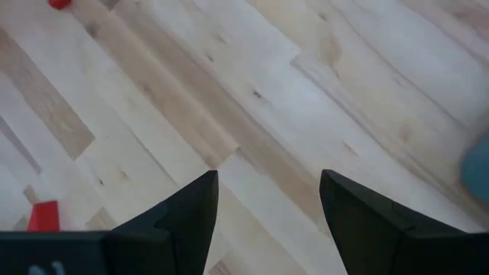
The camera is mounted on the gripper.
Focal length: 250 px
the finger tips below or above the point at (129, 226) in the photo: above
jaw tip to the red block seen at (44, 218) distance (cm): 34.8
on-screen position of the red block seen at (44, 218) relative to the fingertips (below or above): below
